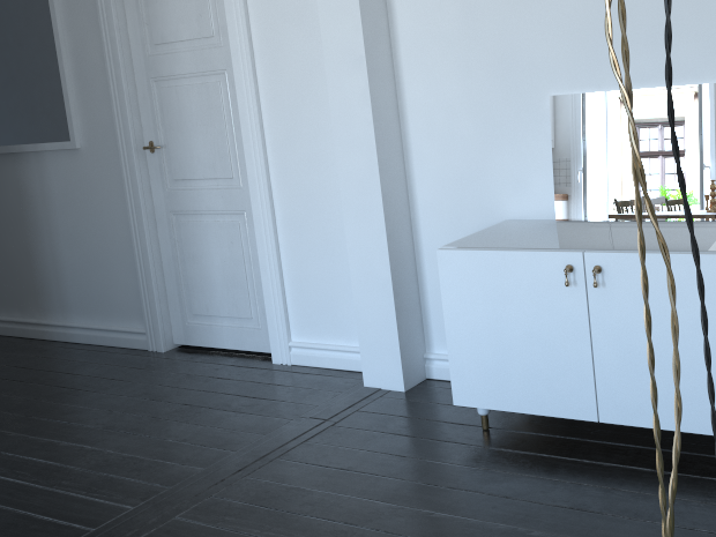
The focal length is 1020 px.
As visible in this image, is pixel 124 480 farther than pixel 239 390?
No

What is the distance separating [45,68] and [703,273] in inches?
158

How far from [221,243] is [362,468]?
195 centimetres

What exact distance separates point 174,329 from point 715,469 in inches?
128

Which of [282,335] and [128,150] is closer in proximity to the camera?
[282,335]

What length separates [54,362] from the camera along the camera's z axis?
5813 millimetres

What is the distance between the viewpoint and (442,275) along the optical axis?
12.5 ft

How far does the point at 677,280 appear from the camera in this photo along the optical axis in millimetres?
3270

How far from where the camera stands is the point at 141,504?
373 cm

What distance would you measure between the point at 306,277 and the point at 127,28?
1.70 m

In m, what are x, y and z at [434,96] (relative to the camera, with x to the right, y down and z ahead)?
(0.33, -0.74, 4.32)

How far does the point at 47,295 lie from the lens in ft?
20.6

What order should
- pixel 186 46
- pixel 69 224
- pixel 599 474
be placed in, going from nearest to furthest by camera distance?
pixel 599 474
pixel 186 46
pixel 69 224

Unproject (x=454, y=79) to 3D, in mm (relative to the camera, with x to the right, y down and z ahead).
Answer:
(407, -800, 4234)

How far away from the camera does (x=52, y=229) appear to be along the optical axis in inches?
240

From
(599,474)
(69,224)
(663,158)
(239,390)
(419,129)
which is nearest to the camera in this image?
(599,474)

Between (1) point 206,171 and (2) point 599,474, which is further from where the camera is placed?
(1) point 206,171

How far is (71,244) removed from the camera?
6.03 m

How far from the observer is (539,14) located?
393 cm

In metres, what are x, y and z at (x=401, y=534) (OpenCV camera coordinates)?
(0.14, 0.82, 3.23)

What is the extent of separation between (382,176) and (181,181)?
1506mm

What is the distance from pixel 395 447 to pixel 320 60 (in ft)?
5.93

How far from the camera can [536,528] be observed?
10.3ft
